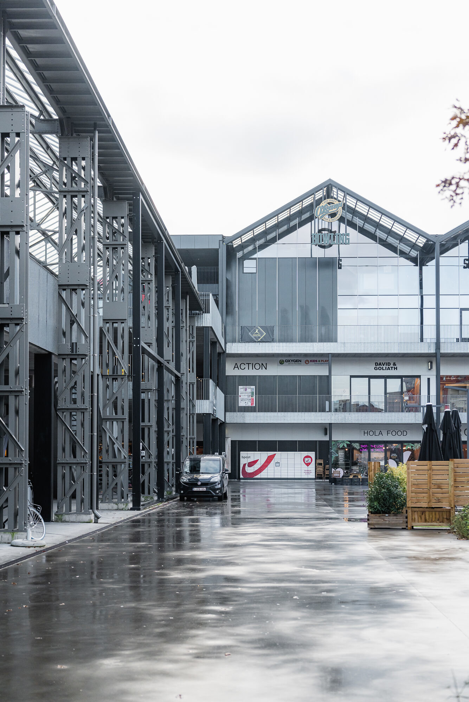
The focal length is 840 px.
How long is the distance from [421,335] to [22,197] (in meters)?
40.0

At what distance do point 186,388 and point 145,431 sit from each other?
823 centimetres

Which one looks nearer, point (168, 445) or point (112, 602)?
point (112, 602)

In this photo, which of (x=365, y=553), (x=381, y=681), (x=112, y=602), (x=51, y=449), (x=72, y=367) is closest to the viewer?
(x=381, y=681)

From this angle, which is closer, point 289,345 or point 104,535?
point 104,535

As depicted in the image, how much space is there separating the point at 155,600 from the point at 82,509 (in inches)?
444

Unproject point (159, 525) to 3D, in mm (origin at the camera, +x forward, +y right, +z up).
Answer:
(19359, -1732, -4009)

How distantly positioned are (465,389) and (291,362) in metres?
12.6

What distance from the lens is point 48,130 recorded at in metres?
19.6

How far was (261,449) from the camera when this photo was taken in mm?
53469

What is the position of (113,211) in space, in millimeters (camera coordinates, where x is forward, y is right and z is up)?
(25656, -3697, 4253)

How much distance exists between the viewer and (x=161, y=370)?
29.7 m

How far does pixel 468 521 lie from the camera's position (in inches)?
623

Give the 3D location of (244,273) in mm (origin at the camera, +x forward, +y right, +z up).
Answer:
(53625, 637, 4909)

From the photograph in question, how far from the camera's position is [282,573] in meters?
11.3

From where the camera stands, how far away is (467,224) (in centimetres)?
5094

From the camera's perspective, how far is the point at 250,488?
143 ft

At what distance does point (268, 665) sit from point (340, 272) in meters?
47.8

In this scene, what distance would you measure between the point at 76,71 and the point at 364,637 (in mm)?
13789

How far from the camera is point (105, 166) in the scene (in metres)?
23.4

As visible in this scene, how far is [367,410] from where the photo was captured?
171 feet

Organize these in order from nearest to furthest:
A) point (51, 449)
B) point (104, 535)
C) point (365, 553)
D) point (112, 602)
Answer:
point (112, 602), point (365, 553), point (104, 535), point (51, 449)

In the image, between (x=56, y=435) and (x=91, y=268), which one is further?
(x=56, y=435)
